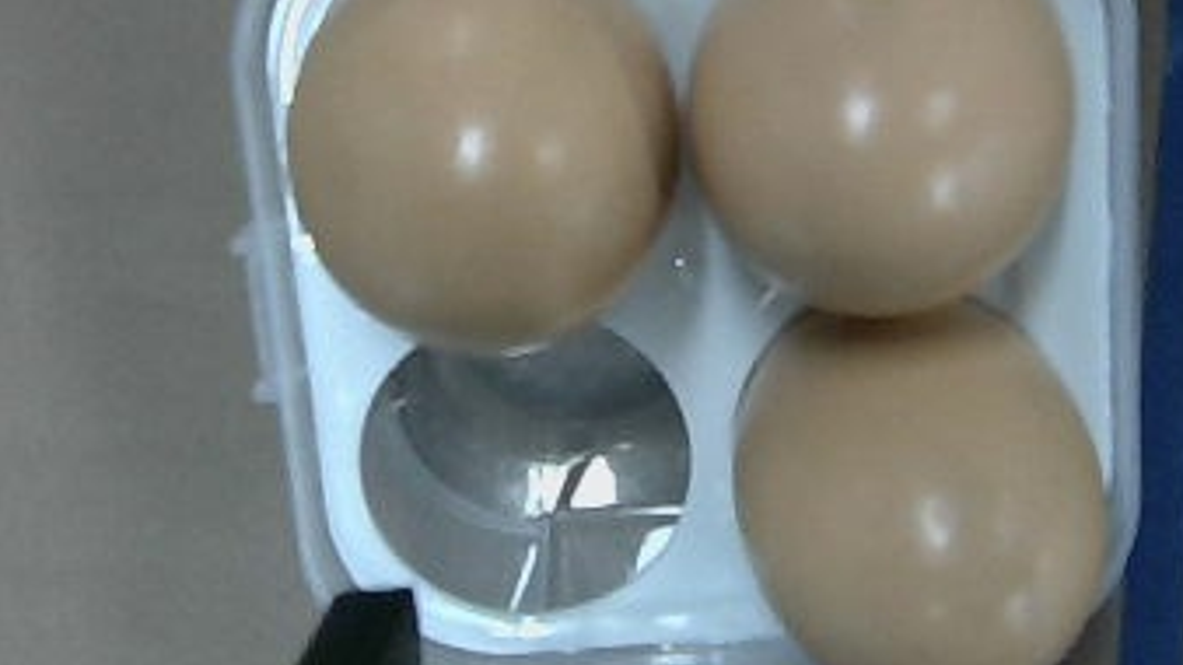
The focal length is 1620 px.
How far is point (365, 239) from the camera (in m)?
0.162
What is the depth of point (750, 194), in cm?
16.3
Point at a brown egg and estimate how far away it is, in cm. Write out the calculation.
Pixel: (481, 110)
Opposite edges: (308, 49), (659, 224)
Apparent size = sqrt((659 - 308)^2 + (224 - 49)^2) = 392 px
Real size ≈ 4.1 cm
Distance = focal length * real size / apparent size = 1620 * 4.1 / 392 = 16.9 cm
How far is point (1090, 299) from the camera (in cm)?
19.2
